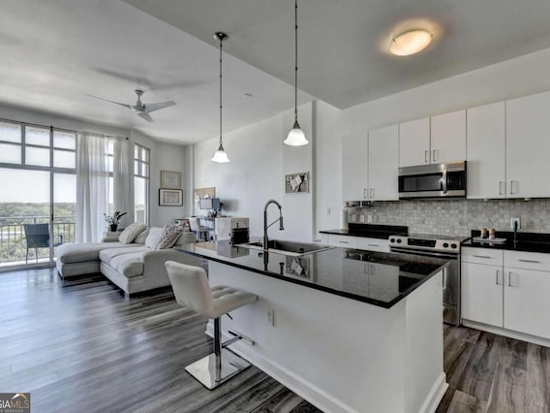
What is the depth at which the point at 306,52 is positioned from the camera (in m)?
2.66

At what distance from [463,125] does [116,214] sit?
22.5 ft

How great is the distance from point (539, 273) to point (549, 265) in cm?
11

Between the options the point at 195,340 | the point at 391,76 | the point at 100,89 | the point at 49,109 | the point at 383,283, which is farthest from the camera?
the point at 49,109

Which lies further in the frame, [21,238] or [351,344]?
[21,238]

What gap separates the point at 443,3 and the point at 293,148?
3.28m

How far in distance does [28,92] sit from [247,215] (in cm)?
450

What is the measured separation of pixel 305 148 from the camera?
16.3 ft

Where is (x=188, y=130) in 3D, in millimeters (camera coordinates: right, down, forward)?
(-2165, -1903, 6716)

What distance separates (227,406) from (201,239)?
5786mm

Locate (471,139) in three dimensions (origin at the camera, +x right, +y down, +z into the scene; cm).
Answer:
(219, -75, 293)

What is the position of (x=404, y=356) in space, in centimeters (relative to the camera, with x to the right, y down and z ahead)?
(66, 76, 134)

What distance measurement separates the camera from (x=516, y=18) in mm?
2179

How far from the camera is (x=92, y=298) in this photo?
3.80 metres

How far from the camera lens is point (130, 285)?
3.76 meters

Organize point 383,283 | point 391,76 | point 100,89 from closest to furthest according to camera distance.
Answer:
point 383,283 < point 391,76 < point 100,89

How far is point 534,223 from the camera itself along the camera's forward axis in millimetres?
2804

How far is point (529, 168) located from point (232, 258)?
3.02 m

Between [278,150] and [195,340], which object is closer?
[195,340]

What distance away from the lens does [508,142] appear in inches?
107

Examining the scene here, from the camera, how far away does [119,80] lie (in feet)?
13.2

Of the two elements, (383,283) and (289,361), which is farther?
(289,361)

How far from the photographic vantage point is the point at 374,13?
2126 mm
